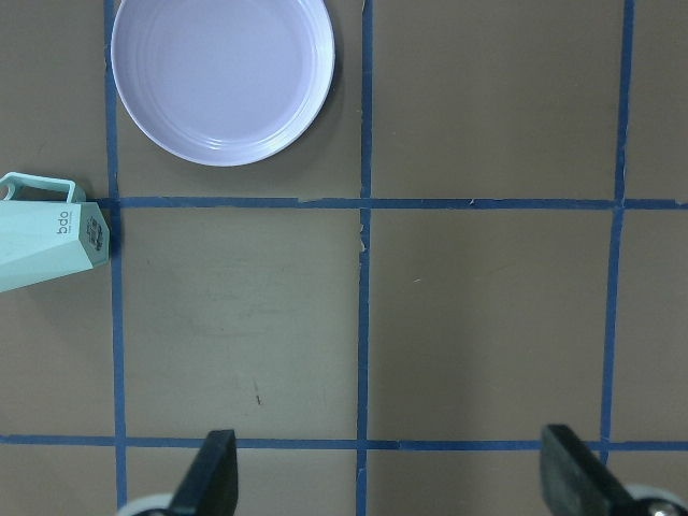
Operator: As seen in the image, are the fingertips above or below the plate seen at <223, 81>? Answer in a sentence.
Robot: In the image, the fingertips are below the plate seen at <223, 81>.
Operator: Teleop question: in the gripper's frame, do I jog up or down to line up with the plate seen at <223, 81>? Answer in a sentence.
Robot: Go up.
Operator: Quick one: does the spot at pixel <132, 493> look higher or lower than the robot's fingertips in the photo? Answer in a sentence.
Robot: In the photo, the spot at pixel <132, 493> appears lower than the robot's fingertips.
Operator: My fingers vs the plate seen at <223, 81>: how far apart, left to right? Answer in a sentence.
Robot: I'd say 0.131 meters left.
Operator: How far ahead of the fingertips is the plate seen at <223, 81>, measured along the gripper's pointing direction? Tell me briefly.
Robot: 0.327 meters from the fingertips.
